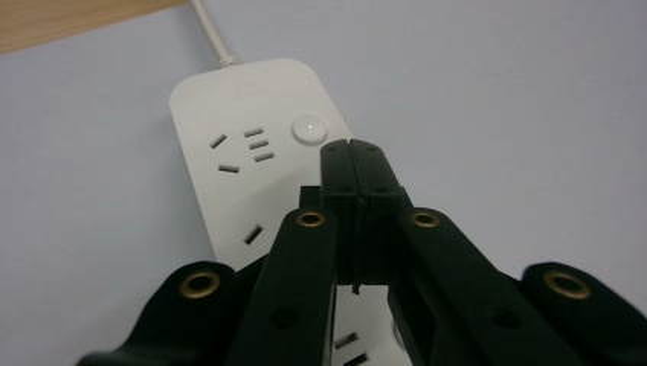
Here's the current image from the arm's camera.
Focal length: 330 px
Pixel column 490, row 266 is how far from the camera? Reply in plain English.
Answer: Pixel column 490, row 266 sits 6.2 cm from the camera.
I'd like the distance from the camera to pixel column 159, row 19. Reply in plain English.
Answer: The z-distance from the camera to pixel column 159, row 19 is 21.0 cm.
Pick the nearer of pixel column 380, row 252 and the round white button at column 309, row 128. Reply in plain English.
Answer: Comparing pixel column 380, row 252 with the round white button at column 309, row 128, the nearer to the camera is pixel column 380, row 252.
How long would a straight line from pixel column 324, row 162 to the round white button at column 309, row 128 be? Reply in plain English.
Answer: In the real scene, pixel column 324, row 162 and the round white button at column 309, row 128 are separated by 4.4 cm, point to point.
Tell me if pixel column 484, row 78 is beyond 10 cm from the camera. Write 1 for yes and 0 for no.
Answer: 1
